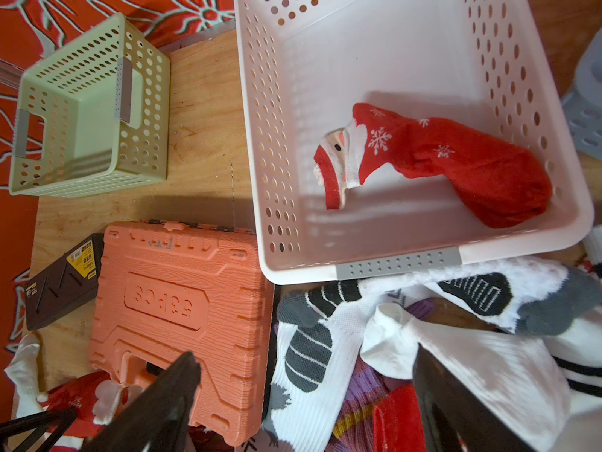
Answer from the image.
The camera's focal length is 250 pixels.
Going straight from point (331,143) to the white socks located at (343,352) covers nineteen centimetres.
Out of the black box located at (63,281) and point (418,57), the one further from the camera is the black box located at (63,281).
The z-distance from the camera to the white socks located at (343,352) is twenty-three centimetres.
Relative to the camera, point (308,87) sits at a depth of thirty centimetres.
The front-to-back separation from point (366,206) back to point (63,271) is twenty centimetres.
Measured from the camera, point (431,318) is twenty-three centimetres away.
Straight-line distance, point (366,206) to the black box located at (63,281): fifty-four centimetres.
Point (417,117) sits twenty-five centimetres from the camera.
